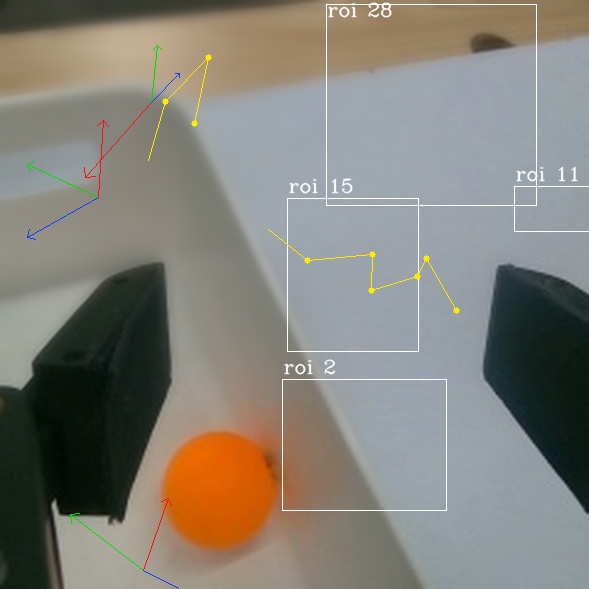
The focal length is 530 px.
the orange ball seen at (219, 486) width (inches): 1.6
